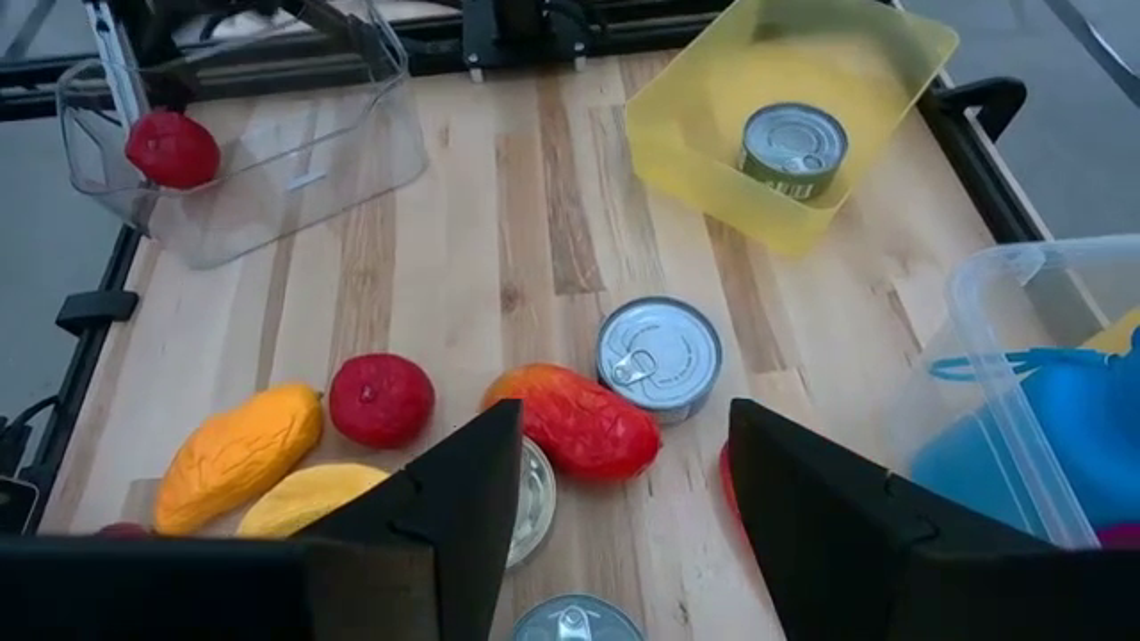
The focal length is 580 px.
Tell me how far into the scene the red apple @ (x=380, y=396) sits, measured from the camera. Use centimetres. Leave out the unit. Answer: 36.7
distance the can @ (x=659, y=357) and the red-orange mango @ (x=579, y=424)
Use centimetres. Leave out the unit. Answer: 8.1
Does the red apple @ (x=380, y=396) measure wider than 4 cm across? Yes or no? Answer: yes
